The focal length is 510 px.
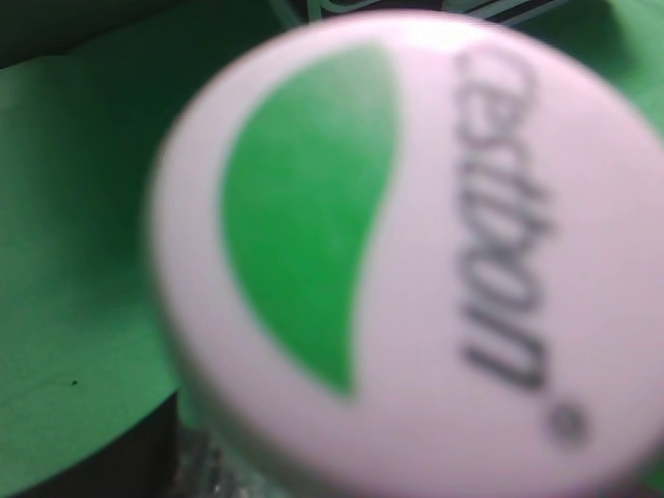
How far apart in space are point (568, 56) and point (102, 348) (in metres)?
0.521

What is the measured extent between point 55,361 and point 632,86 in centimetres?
57.2

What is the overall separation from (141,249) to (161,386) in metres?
0.126

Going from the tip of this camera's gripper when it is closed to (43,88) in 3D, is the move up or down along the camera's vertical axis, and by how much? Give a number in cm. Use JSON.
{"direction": "up", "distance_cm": 19.1}

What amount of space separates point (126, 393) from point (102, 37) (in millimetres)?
428

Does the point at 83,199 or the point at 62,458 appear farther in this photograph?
the point at 83,199

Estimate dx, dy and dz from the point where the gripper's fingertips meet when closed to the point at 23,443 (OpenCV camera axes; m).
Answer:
(-0.223, 0.116, 0.247)

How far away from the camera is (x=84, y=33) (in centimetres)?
59.1

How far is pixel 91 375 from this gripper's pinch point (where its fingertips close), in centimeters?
33.5

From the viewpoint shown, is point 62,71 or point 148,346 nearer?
point 148,346

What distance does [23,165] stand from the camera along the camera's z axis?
1.659 feet

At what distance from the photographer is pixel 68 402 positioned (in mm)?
380

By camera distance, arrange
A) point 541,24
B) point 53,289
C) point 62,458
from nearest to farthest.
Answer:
point 62,458 → point 53,289 → point 541,24

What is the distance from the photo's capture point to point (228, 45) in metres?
0.584

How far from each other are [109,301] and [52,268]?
66 mm

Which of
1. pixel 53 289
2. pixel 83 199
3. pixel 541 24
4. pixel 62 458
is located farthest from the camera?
pixel 541 24

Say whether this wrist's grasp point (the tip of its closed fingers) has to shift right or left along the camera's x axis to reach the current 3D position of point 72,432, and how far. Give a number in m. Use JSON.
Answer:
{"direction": "left", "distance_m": 0.189}

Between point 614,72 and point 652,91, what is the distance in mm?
40

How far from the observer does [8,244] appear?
1.501ft

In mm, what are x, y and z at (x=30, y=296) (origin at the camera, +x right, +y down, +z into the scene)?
(-251, 54, 429)

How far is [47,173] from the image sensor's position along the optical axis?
498mm

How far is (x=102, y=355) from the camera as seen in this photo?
0.397 m

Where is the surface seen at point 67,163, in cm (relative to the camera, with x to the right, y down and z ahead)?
(-25.8, -6.7, 50.3)

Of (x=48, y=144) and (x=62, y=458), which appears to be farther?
(x=48, y=144)

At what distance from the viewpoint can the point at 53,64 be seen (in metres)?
0.582

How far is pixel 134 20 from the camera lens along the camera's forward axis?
609mm

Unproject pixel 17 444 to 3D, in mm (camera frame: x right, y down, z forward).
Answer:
(-224, 152, 366)
